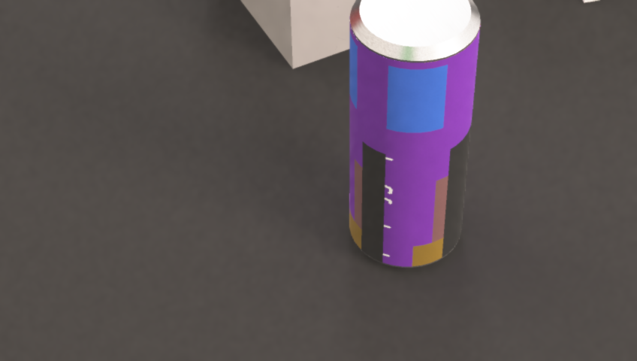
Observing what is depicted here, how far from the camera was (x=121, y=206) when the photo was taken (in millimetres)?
661

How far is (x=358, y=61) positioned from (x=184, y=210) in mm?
147

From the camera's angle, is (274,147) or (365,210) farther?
(274,147)

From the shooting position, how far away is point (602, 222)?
2.128ft

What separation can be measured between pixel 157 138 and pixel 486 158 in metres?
0.167

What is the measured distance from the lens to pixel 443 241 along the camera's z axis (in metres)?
0.621

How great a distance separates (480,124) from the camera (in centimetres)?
69.7

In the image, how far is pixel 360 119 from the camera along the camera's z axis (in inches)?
22.60

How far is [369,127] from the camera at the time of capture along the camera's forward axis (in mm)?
572

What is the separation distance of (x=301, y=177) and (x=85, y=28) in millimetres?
168

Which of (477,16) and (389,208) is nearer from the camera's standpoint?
(477,16)

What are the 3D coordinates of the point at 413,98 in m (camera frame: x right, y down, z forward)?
(0.038, -0.033, 0.549)

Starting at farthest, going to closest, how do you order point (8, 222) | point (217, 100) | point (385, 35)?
point (217, 100)
point (8, 222)
point (385, 35)

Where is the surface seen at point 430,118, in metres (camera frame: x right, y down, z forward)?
(0.046, -0.025, 0.558)

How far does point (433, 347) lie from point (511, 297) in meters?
0.046

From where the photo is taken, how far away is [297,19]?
70.6cm

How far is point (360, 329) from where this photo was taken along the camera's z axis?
60.7cm
